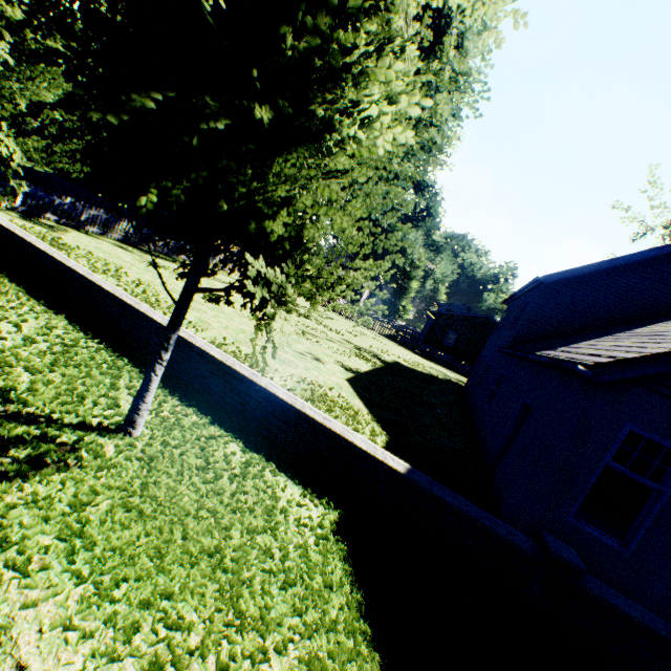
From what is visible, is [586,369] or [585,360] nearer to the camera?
[586,369]

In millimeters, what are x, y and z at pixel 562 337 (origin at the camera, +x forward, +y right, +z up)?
(13438, 9091, -63)

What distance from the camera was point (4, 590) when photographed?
234 centimetres

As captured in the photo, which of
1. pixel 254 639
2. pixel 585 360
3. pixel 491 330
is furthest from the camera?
pixel 491 330

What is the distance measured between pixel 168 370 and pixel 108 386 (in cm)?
139

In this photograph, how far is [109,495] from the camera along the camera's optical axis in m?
3.34

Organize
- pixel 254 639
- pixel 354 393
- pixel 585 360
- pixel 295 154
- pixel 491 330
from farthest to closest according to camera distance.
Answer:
1. pixel 491 330
2. pixel 354 393
3. pixel 585 360
4. pixel 295 154
5. pixel 254 639

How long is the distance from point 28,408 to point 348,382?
8.75m

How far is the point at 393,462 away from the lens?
5.12m

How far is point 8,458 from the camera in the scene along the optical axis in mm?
3291

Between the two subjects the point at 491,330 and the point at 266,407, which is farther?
the point at 491,330

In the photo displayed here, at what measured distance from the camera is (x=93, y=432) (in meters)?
4.08

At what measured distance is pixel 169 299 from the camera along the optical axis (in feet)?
37.9

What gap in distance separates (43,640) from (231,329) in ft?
31.4

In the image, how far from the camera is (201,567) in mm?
3084

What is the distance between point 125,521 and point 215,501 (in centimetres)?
96

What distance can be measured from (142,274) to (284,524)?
1256cm

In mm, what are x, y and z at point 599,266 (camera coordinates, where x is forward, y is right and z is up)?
(13969, 10979, 2859)

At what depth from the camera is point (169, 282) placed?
14.1 m

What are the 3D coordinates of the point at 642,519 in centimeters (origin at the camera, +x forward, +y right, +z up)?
(579, 529, -317)

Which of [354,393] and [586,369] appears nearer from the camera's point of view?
[586,369]

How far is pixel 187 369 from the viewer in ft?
20.9

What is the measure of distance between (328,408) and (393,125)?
6103mm
